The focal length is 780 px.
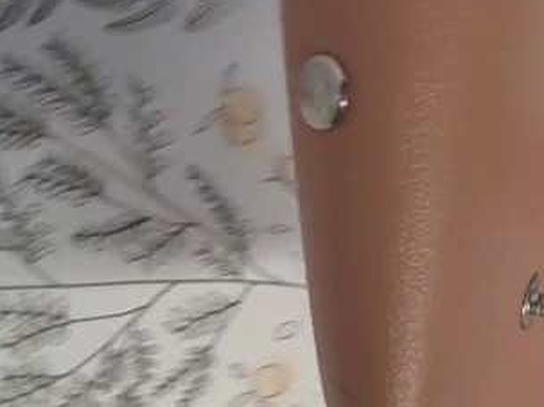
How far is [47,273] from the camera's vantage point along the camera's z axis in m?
0.175

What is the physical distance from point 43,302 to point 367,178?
122mm

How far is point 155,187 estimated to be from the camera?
0.609 ft

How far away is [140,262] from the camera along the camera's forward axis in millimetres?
184

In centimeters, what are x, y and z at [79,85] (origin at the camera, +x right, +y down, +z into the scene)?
(-4.1, -2.5, 17.8)

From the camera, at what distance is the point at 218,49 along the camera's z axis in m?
0.191

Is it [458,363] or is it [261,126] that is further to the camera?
[261,126]

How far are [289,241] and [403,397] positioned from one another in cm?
12.9

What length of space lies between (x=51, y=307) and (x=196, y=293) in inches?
1.31

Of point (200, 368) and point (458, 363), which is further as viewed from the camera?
point (200, 368)

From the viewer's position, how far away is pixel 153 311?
7.32 inches

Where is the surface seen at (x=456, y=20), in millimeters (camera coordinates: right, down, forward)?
(17, -16, 69)

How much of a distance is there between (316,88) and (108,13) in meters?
0.120

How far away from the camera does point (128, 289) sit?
183mm

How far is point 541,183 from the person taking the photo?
85mm

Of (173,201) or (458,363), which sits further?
(173,201)

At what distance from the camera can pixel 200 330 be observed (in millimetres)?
191

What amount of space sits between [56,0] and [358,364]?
0.128 metres

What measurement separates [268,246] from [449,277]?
12.6cm

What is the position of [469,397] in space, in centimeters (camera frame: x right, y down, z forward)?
(2.2, 2.1, 8.3)

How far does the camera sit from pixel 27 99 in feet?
0.567
